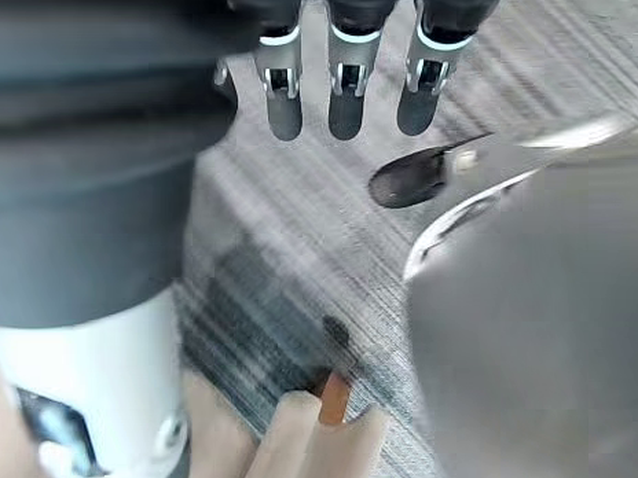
Estimate the depth separation of point (517, 117) relative to point (204, 99). Give it in mm. -> 514 mm
Estimate the depth separation of point (279, 120) relative to point (134, 195). Give it in mm. -> 112 mm
Estimate the depth separation of point (356, 144) relative to point (627, 298). Give it in mm. -> 491 mm
camera to point (272, 344) distance pls
Give it in mm. -> 675 mm
